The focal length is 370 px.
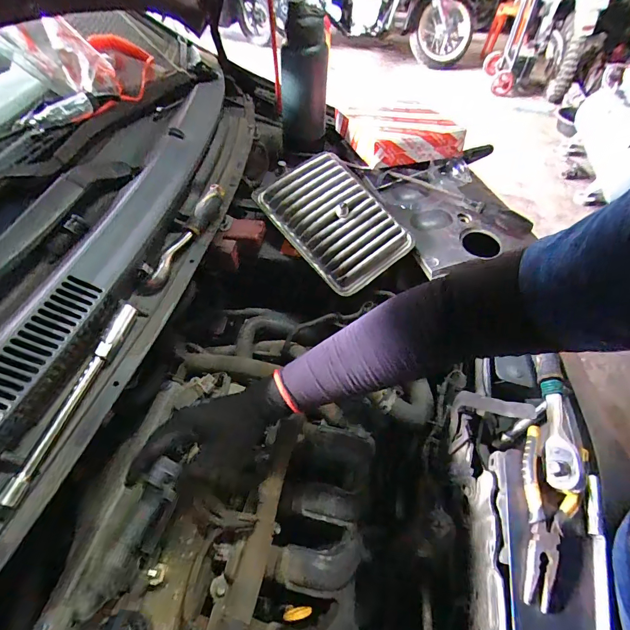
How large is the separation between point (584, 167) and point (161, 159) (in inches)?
105.49

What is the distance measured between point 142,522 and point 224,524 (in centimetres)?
11.8

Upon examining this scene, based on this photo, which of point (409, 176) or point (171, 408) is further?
point (409, 176)

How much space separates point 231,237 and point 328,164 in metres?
0.208

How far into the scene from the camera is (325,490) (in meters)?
0.525

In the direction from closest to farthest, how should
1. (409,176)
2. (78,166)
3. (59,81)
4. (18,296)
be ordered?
(18,296)
(78,166)
(59,81)
(409,176)

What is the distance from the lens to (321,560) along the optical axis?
474mm

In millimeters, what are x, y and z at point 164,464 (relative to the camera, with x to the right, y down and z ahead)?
(-158, 157, 388)

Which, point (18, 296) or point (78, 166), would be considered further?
point (78, 166)

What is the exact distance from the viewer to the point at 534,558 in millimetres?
390

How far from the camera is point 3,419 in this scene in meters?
0.310

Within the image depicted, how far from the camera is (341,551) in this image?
0.487 meters

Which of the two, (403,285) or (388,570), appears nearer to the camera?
(403,285)

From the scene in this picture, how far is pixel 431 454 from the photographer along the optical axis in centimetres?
54.3

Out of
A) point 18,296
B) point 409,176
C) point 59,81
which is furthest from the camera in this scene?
point 409,176

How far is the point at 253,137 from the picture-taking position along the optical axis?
71.9 centimetres

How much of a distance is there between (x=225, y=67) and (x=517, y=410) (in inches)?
34.30

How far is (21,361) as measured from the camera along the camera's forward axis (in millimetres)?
335

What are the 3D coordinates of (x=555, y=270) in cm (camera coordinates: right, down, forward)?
(18.4, -3.4, 28.7)

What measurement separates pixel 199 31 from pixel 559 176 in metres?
2.439

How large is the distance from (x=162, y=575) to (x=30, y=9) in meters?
0.744

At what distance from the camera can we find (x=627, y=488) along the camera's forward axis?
0.502 meters

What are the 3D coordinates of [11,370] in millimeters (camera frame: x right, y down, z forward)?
(-269, 49, 329)
